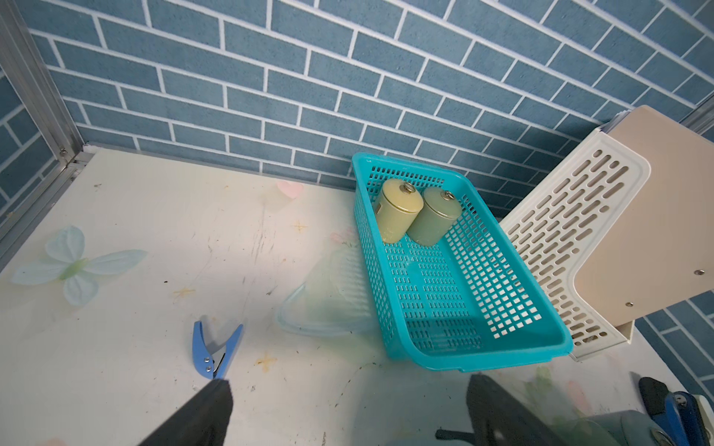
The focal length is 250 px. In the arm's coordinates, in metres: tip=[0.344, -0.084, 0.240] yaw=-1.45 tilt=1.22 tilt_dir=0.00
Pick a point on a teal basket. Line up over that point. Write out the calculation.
Teal basket: pixel (467, 314)
Going straight down, the gripper lands at: (278, 441)
Offset right in the picture: about 0.294 m
Offset up in the picture: about 0.171 m
Picture right, in the arm's axes = (cos(yaw), sin(yaw)) = (cos(-1.45), sin(-1.45)) = (0.121, -0.993)
Picture up, in the arm's axes = (-sin(yaw), cos(yaw)) = (0.993, 0.121)
Move = offset right * picture right + offset up * picture up = 0.294 * (0.121, -0.993) + 0.171 * (0.993, 0.121) = (0.205, -0.271) m
Target = tip + move = (0.344, -0.084) + (0.205, -0.271) = (0.549, -0.355) m
Distance to move = sqrt(0.205^2 + (-0.271)^2) = 0.340 m
Lined up to begin with (within 0.02 m)? 0.340 >= 0.02, so no
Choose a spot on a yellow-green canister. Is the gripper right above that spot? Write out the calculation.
Yellow-green canister: pixel (442, 209)
Going straight down, the gripper lands at: (278, 441)
Offset right in the picture: about 0.225 m
Offset up in the picture: about 0.311 m
Picture right, in the arm's axes = (cos(yaw), sin(yaw)) = (cos(-1.45), sin(-1.45)) = (0.121, -0.993)
Picture up, in the arm's axes = (-sin(yaw), cos(yaw)) = (0.993, 0.121)
Move = offset right * picture right + offset up * picture up = 0.225 * (0.121, -0.993) + 0.311 * (0.993, 0.121) = (0.336, -0.186) m
Target = tip + move = (0.344, -0.084) + (0.336, -0.186) = (0.680, -0.270) m
Distance to move = sqrt(0.336^2 + (-0.186)^2) = 0.384 m
Lined up (within 0.02 m)? 0.384 >= 0.02, so no
